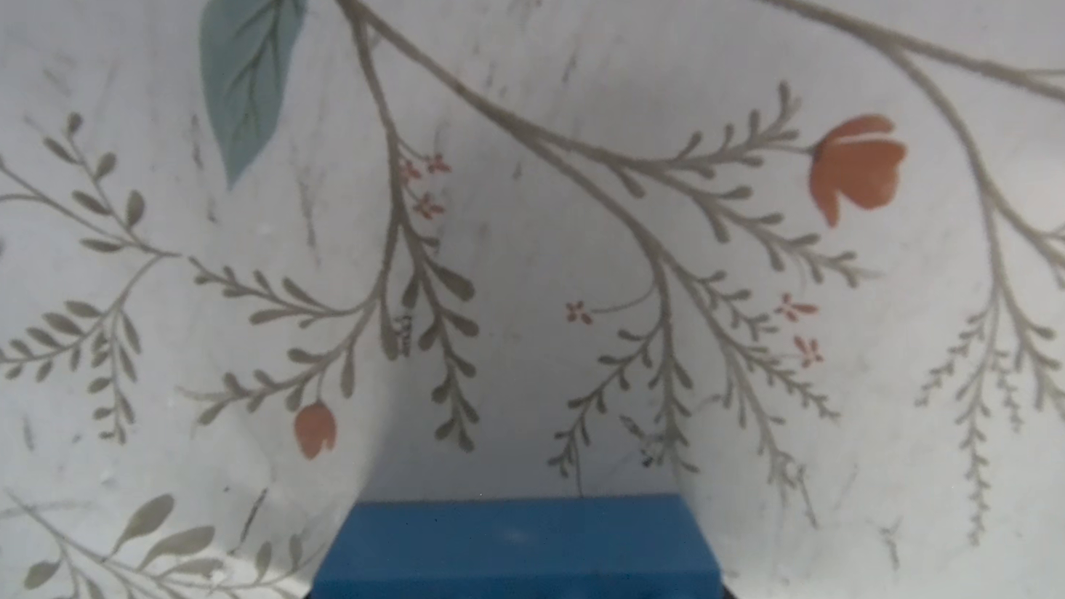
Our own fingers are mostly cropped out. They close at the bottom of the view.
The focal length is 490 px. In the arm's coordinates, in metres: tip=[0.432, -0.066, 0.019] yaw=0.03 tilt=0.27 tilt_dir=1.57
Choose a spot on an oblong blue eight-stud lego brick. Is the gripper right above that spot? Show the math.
Oblong blue eight-stud lego brick: pixel (519, 563)
Spot straight below the gripper: (515, 595)
Error right in the picture: about 0.001 m
Error up in the picture: about 0.017 m
Picture right, in the arm's axes = (cos(yaw), sin(yaw)) = (cos(0.03), sin(0.03)) = (1.000, 0.030)
Picture up, in the arm's axes = (-sin(yaw), cos(yaw)) = (-0.030, 1.000)
Move = error right * picture right + error up * picture up = 0.001 * (1.000, 0.030) + 0.017 * (-0.030, 1.000) = (0.000, 0.017) m
Goal = tip + move = (0.432, -0.066) + (0.000, 0.017) = (0.432, -0.049) m
Distance to move = sqrt(0.000^2 + 0.017^2) = 0.017 m
Lined up (within 0.02 m)? 0.017 < 0.02, so yes
